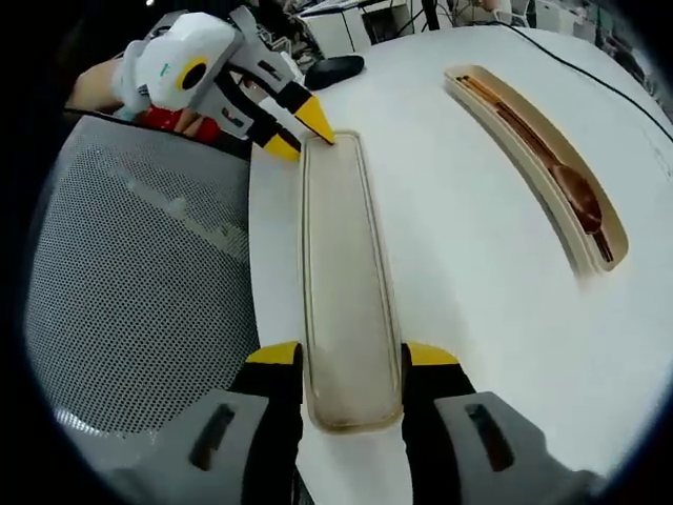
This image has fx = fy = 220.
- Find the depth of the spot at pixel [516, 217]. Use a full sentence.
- From where the picture was taken, the spot at pixel [516, 217] is about 11.9 cm away.
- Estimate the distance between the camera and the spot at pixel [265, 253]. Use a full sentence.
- In camera coordinates, the spot at pixel [265, 253] has a depth of 18.8 cm.
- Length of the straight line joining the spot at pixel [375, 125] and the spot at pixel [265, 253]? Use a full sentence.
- A straight line from the spot at pixel [375, 125] to the spot at pixel [265, 253] would be 16.1 cm long.
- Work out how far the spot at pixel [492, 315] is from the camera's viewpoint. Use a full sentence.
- The spot at pixel [492, 315] is at a depth of 10.6 cm.
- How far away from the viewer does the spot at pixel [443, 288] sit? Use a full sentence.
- The spot at pixel [443, 288] is at a depth of 12.4 cm.
